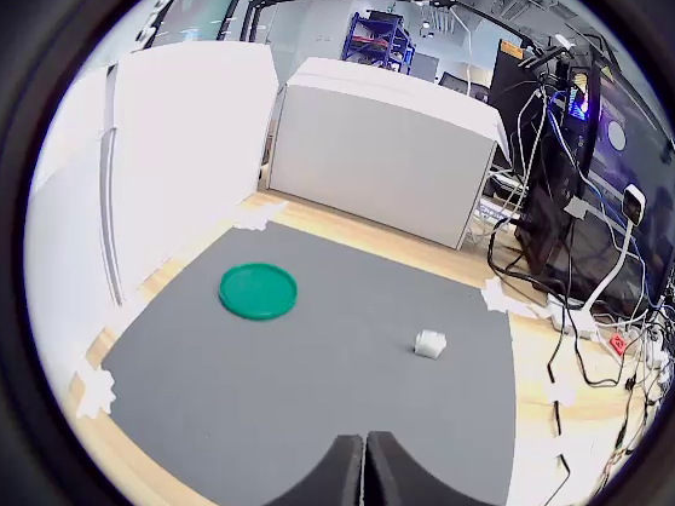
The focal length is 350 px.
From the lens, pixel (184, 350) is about 26.8 centimetres away.
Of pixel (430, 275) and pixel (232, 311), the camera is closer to pixel (232, 311).
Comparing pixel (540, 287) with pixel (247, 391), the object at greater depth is pixel (540, 287).
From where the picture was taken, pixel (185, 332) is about 28.6 centimetres away.
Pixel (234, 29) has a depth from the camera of 256.0 centimetres.
